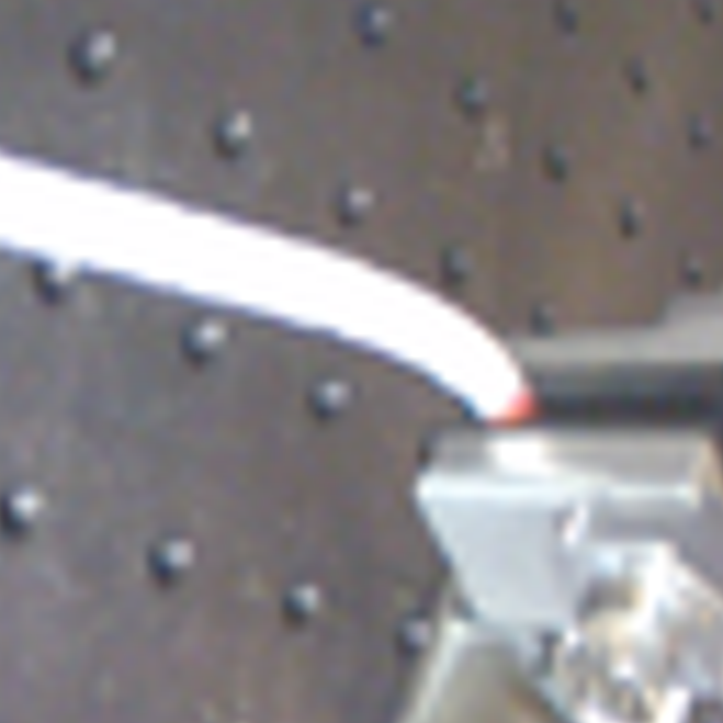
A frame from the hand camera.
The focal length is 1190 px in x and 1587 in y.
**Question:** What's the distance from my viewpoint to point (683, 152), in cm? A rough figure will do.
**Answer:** 26 centimeters

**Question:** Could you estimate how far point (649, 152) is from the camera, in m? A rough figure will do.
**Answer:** 0.26 meters

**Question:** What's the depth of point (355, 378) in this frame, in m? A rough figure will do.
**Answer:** 0.19 meters

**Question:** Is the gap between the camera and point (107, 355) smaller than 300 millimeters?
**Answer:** Yes

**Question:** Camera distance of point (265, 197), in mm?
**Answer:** 183 millimeters

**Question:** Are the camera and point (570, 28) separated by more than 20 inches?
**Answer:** No

